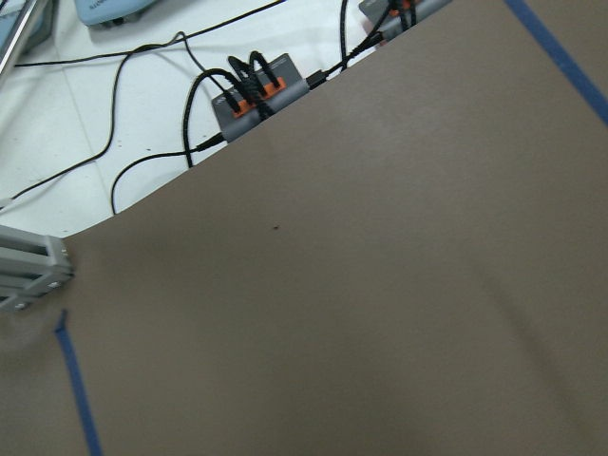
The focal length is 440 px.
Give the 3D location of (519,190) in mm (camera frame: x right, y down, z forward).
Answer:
(133, -22, 272)

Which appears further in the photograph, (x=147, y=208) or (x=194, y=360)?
(x=147, y=208)

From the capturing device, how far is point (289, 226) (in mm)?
309

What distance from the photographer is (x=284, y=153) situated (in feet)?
1.058

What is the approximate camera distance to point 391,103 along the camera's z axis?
30.9cm

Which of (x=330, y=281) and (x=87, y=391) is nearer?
(x=330, y=281)

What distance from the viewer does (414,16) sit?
0.360m

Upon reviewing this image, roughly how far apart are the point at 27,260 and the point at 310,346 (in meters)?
0.203

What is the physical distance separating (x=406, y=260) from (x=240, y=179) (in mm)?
135

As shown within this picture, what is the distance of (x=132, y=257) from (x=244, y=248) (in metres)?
0.093

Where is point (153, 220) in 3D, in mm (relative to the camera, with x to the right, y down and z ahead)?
(-117, -4, 339)

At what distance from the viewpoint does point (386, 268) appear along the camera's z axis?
28.3 centimetres

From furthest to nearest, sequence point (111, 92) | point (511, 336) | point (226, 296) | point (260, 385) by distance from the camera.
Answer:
point (111, 92)
point (226, 296)
point (260, 385)
point (511, 336)

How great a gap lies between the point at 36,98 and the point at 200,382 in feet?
1.516

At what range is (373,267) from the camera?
0.286m

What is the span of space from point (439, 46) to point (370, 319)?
19.6cm

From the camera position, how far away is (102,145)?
1.678 ft

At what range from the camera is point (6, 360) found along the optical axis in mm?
348

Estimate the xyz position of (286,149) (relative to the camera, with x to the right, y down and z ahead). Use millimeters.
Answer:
(-14, -57, 323)

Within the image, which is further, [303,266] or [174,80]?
[174,80]

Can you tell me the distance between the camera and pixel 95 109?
20.74 inches

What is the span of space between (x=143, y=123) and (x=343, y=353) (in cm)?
36.3

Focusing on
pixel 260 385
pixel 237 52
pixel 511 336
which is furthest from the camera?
pixel 237 52
